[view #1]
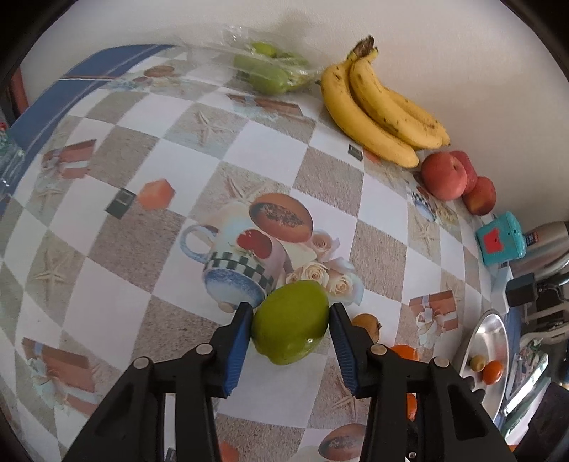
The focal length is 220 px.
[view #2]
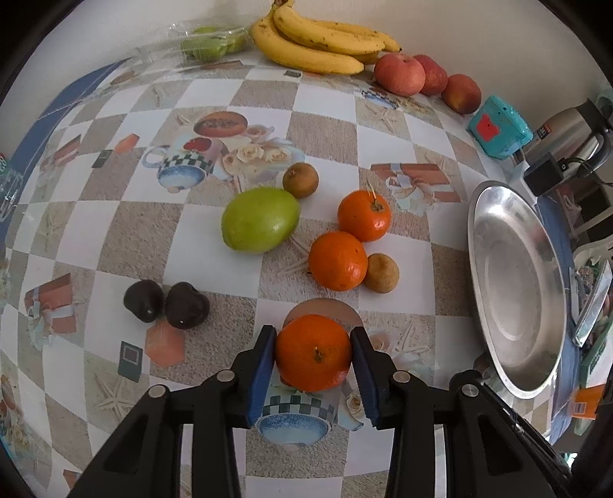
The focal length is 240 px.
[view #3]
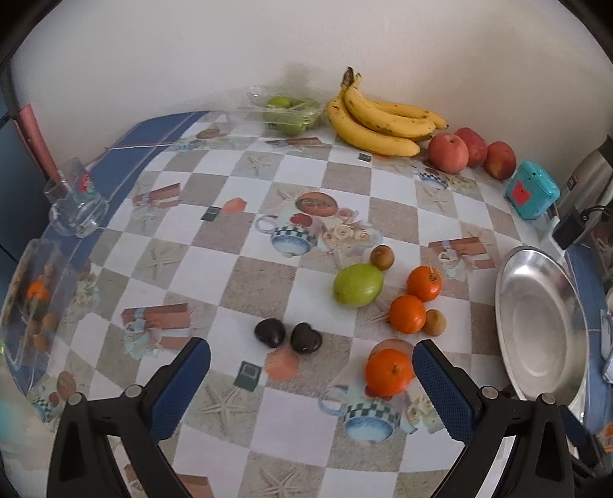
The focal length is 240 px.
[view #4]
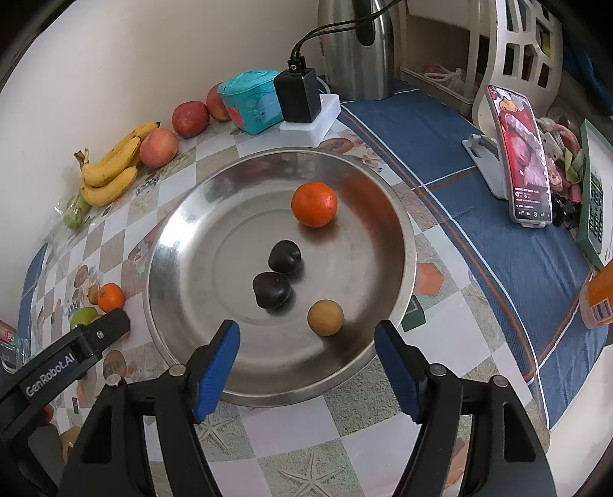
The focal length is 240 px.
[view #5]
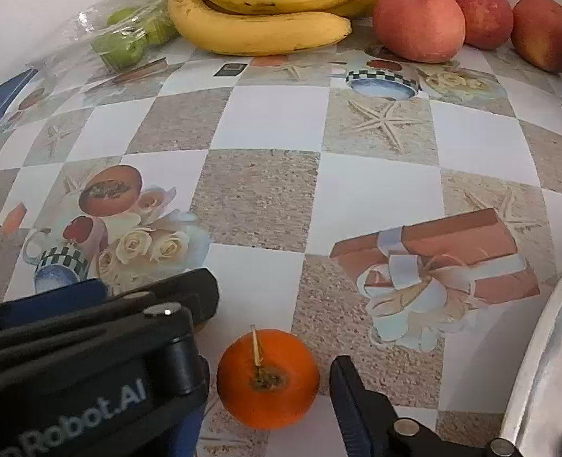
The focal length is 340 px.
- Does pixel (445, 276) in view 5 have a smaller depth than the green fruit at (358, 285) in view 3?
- yes
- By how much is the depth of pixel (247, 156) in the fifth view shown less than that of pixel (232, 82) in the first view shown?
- 31 millimetres
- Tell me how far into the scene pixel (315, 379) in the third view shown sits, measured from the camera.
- 187 millimetres
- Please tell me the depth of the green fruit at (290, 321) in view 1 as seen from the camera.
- 103 millimetres
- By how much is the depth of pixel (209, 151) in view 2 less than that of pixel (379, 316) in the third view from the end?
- 52 millimetres
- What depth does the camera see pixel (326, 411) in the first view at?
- 132 millimetres
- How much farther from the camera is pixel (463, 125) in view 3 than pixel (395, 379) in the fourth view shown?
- 308 millimetres
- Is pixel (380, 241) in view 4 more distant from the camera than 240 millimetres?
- no
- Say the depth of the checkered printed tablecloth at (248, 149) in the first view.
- 183 millimetres
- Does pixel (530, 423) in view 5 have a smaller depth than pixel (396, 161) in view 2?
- yes
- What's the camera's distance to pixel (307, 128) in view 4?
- 248 millimetres
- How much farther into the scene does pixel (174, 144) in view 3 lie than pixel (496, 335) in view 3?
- 204 millimetres
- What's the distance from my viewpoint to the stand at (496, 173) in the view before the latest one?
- 205 millimetres
